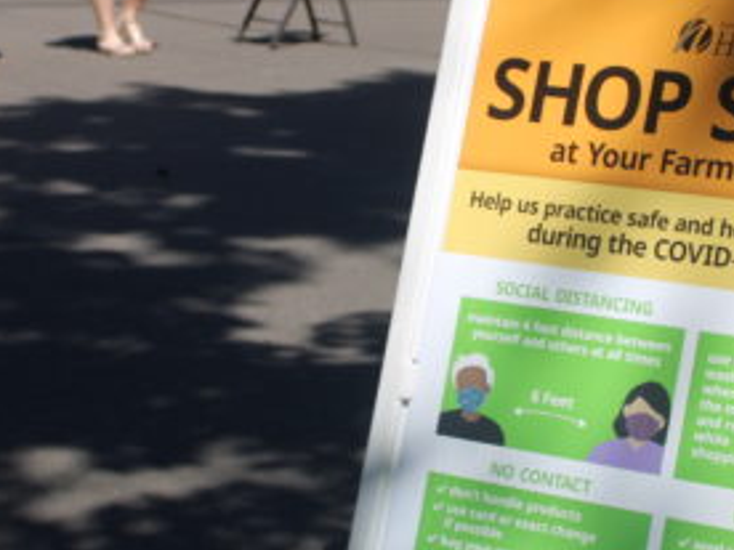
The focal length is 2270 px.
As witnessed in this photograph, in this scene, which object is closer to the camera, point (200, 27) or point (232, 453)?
point (232, 453)

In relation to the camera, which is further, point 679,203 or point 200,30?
point 200,30

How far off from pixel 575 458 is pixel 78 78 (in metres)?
9.90

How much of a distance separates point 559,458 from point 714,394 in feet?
0.79

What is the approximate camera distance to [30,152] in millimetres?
10121

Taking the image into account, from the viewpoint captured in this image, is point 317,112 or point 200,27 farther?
point 200,27

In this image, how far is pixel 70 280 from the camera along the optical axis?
298 inches

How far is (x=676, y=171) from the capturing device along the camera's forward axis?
3153 millimetres

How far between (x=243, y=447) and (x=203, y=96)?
21.7ft

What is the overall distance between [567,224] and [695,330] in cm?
25

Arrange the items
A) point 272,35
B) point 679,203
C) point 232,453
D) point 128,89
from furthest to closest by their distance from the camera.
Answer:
point 272,35 > point 128,89 > point 232,453 > point 679,203

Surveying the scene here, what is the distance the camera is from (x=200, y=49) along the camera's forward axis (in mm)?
14512

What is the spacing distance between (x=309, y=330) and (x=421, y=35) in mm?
9023

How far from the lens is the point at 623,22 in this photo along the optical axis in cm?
321

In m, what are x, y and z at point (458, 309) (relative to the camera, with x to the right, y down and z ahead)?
(0.13, 0.05, 3.26)

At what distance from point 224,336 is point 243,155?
347 cm

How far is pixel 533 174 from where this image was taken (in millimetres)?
3239

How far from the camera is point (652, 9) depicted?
10.5 ft

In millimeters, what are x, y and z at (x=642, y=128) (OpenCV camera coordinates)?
(387, -206, 3181)

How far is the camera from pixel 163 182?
31.0 feet

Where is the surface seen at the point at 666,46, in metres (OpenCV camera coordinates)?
(0.42, -0.32, 3.17)

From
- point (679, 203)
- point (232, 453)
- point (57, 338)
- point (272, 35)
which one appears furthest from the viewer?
point (272, 35)

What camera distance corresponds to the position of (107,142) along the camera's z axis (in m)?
10.4
